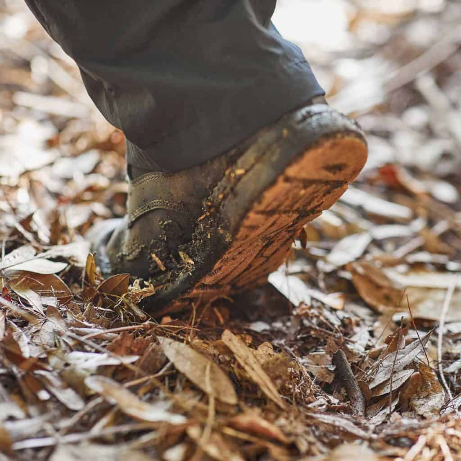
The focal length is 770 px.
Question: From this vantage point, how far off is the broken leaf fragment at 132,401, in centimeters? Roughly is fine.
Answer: 50 cm

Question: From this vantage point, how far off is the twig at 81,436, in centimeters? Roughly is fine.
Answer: 48 cm

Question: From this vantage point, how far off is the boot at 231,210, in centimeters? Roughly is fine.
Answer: 55 cm

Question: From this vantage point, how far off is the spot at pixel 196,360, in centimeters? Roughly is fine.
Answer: 55 cm

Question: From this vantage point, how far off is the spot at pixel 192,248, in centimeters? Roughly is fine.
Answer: 61 cm

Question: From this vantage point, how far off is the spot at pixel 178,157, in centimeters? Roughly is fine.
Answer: 58 cm

